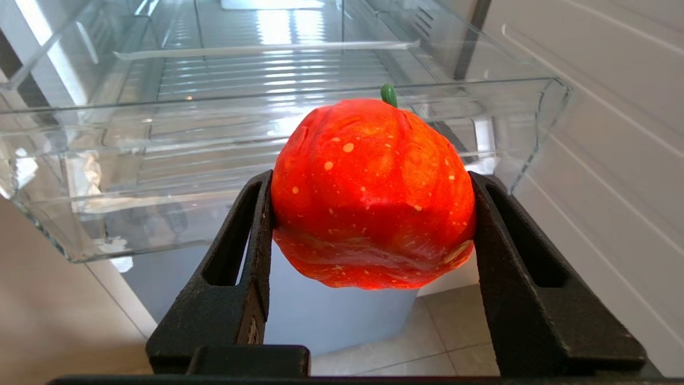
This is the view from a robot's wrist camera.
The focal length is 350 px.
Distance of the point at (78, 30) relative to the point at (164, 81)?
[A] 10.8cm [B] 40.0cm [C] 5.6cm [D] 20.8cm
A
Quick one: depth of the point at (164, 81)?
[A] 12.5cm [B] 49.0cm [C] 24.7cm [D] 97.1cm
B
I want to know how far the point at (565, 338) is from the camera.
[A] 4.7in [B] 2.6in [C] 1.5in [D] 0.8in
B
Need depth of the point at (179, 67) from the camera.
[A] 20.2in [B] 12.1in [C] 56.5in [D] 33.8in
A
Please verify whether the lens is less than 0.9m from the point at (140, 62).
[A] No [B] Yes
B
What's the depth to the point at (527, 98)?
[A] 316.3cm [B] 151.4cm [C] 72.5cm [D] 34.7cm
D
